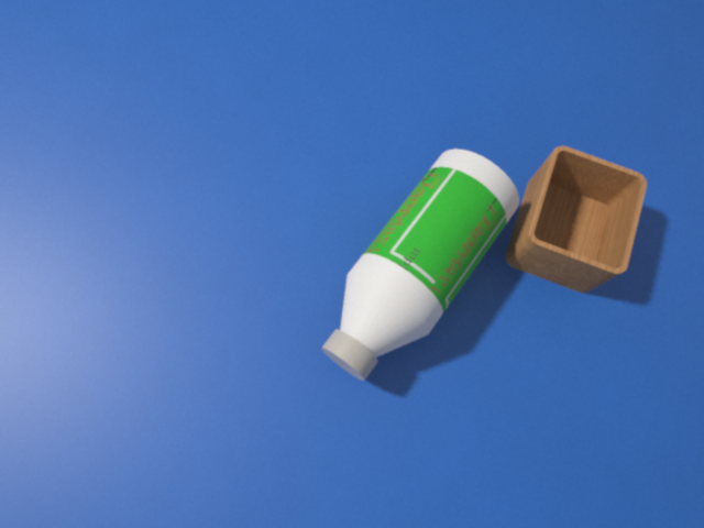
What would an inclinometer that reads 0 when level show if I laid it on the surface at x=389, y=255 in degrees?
28
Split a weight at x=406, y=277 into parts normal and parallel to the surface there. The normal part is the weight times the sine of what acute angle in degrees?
88
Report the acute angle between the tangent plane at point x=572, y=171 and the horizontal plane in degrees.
90
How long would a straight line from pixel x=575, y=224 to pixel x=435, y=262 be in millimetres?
129
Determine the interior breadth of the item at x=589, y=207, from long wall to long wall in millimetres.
54
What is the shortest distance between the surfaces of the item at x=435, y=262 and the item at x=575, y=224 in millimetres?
8
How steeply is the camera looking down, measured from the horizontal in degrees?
72
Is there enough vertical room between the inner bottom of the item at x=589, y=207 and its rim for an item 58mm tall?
No
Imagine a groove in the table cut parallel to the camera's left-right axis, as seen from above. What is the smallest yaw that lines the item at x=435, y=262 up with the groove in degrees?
53
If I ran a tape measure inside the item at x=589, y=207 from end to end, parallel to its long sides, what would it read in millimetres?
63
